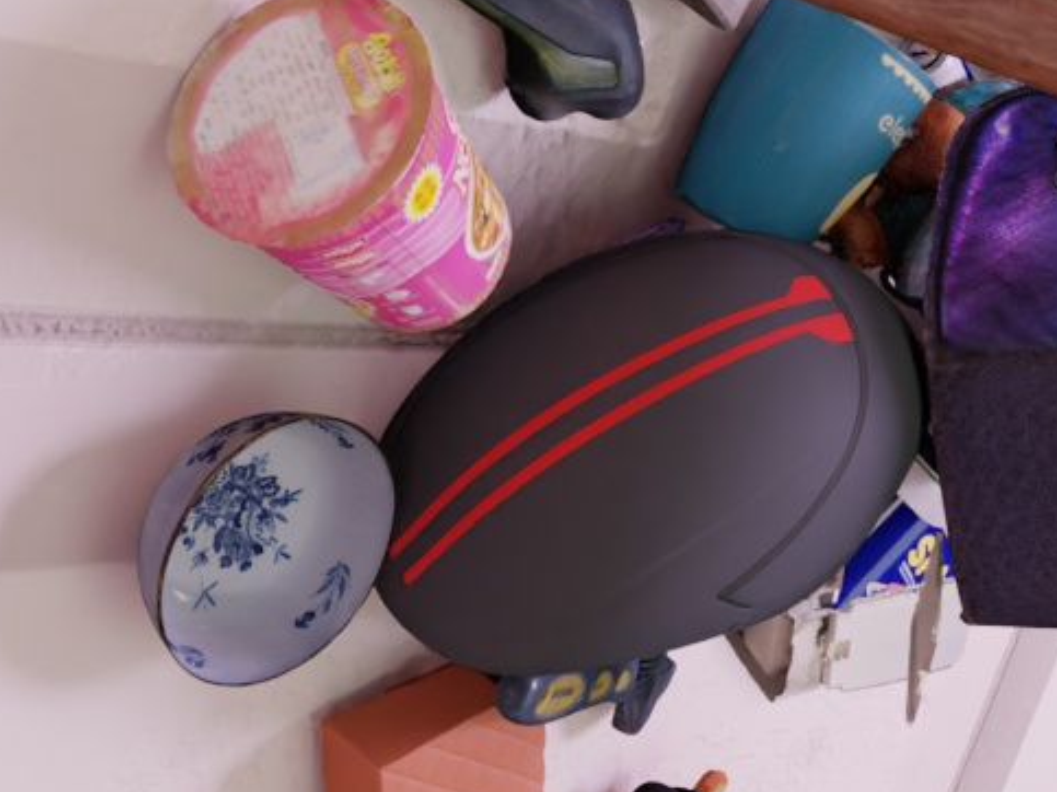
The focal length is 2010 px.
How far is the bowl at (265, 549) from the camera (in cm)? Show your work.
Opposite edges: (265, 412), (265, 683)
Physical size ≈ 10.4 cm
Size in pixels = 683 - 412 = 271 px
Depth = focal length * physical size / size in pixels = 2010 * 10.4 / 271 = 77.1 cm
